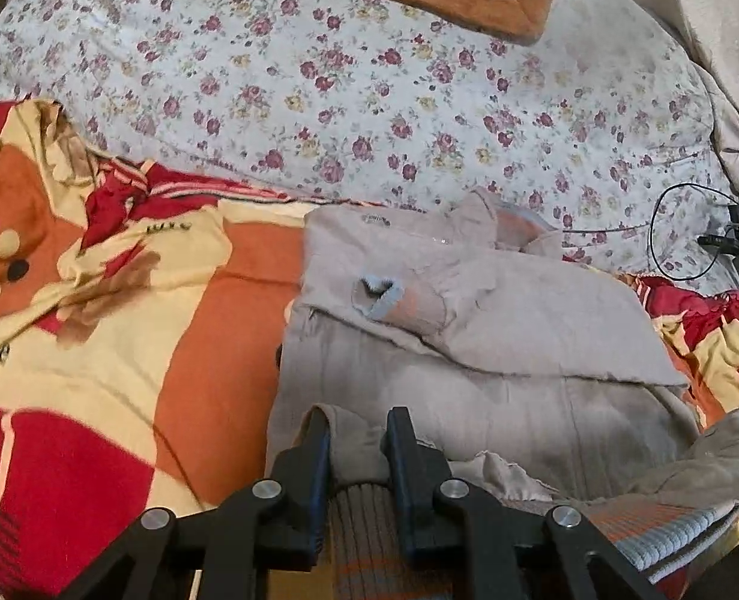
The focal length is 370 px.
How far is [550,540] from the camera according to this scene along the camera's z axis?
6.1 cm

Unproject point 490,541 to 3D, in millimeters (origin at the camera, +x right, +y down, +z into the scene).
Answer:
(25, 49, 61)

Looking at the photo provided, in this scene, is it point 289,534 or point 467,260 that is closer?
point 289,534

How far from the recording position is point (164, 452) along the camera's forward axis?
0.188m

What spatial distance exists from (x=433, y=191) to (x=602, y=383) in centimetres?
31.8

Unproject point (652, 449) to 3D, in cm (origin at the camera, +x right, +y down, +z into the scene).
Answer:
(26.4, 13.2, 24.7)

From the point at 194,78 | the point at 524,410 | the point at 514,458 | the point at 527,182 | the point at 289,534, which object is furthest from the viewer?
the point at 527,182

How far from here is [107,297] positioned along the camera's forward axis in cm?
25.7

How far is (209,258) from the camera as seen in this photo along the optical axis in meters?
0.322

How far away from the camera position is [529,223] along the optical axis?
1.561 feet

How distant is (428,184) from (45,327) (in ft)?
1.531

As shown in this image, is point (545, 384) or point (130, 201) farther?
point (130, 201)

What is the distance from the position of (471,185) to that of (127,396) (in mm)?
464

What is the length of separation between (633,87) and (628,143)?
0.113 metres

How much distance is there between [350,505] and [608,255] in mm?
637

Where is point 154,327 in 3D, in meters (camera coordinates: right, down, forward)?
(-0.164, 0.019, 0.248)

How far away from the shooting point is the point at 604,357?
30.7 centimetres

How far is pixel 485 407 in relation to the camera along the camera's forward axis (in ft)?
0.806

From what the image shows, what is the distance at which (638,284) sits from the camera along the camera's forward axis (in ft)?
1.717

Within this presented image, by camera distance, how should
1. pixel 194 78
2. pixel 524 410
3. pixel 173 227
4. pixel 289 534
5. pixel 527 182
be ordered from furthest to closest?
pixel 527 182, pixel 194 78, pixel 173 227, pixel 524 410, pixel 289 534

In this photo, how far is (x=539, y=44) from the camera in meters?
0.423

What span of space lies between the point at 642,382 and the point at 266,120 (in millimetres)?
534

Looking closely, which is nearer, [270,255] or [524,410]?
[524,410]
